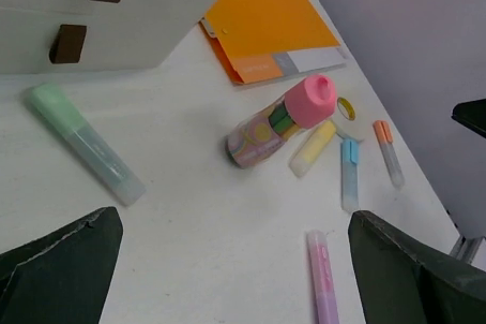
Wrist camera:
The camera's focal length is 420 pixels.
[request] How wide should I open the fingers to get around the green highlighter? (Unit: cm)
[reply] 2.3
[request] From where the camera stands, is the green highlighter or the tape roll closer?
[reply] green highlighter
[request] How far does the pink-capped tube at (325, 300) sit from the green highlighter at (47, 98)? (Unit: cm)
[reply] 32.4
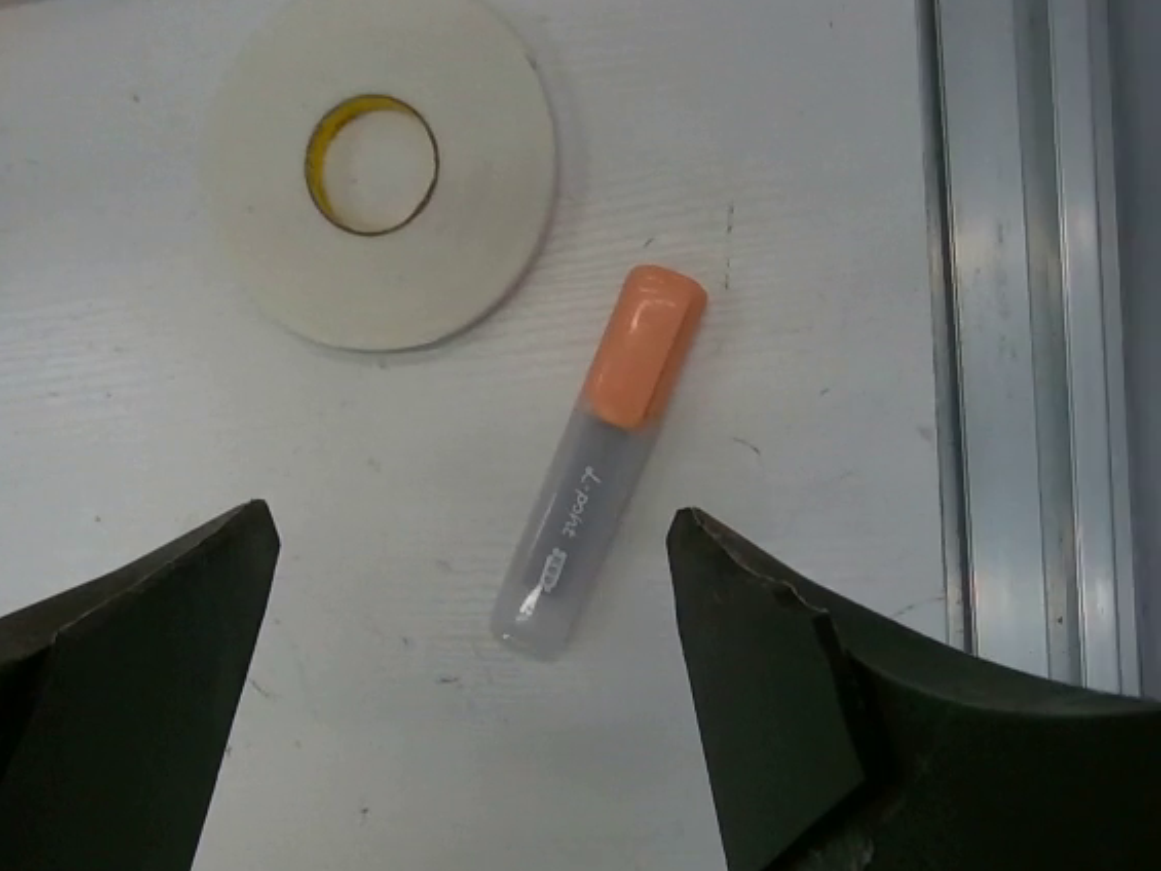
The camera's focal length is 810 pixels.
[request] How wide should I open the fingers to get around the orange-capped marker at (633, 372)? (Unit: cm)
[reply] 2.5
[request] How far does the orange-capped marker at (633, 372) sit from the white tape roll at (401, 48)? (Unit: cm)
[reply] 11.8
